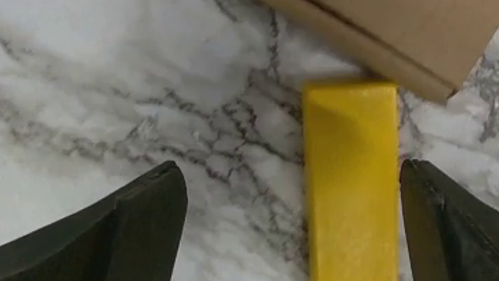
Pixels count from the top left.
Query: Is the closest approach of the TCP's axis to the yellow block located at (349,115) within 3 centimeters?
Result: Yes.
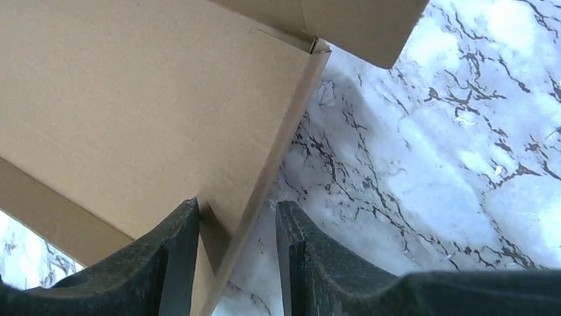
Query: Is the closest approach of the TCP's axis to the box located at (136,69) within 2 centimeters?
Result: No.
